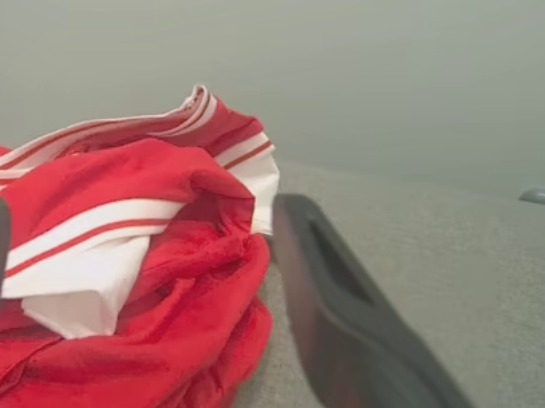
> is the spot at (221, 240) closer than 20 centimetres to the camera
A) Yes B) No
B)
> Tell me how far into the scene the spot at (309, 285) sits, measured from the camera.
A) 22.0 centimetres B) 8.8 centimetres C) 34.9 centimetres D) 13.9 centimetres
B)
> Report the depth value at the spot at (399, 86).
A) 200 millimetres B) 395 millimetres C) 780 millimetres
C)
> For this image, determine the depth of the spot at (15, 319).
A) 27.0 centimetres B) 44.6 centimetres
A)
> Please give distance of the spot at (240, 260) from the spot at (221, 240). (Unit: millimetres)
16 millimetres
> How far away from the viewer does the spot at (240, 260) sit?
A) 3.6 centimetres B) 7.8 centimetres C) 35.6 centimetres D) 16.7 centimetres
C)
